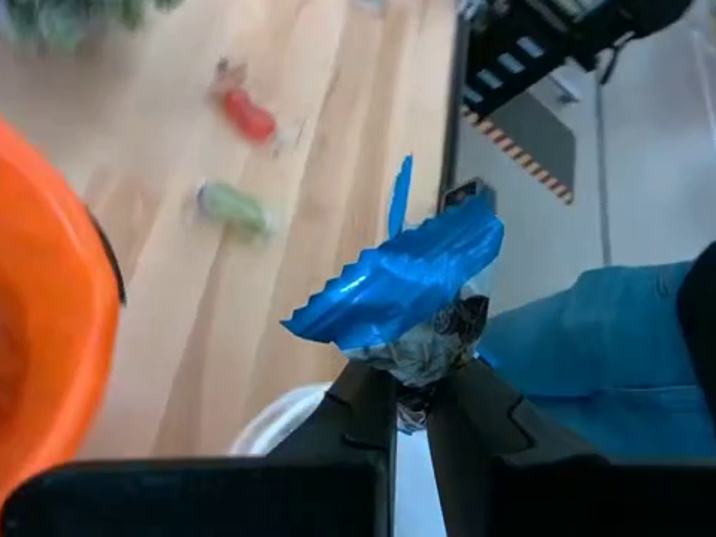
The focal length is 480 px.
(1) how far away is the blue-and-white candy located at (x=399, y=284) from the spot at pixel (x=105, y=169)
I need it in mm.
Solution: 296 mm
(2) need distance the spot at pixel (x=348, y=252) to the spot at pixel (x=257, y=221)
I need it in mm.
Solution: 81 mm
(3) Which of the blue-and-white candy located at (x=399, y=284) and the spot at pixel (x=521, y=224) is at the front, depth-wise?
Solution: the blue-and-white candy located at (x=399, y=284)
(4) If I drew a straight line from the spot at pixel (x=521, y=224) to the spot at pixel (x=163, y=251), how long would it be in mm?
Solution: 1983 mm
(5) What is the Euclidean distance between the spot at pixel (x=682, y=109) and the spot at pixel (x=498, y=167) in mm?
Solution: 2552 mm
